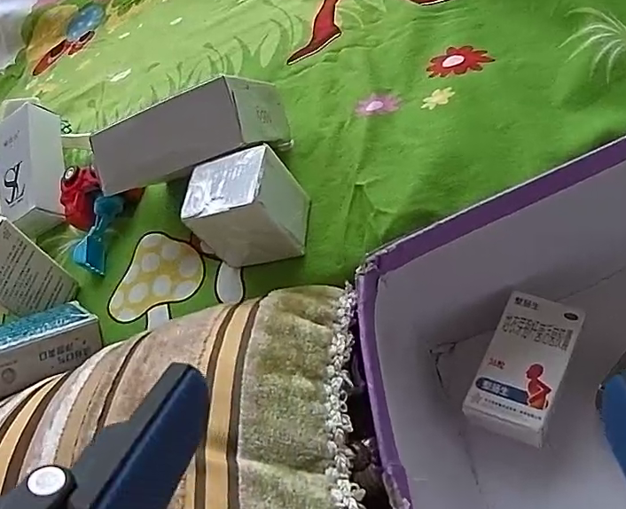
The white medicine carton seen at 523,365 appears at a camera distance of 24.2 cm.
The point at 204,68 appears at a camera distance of 39.0 cm.
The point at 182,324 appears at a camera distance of 20.6 cm.
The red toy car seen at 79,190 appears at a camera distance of 31.5 cm.
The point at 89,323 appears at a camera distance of 25.9 cm.
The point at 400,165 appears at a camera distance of 25.1 cm.
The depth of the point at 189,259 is 28.2 cm.
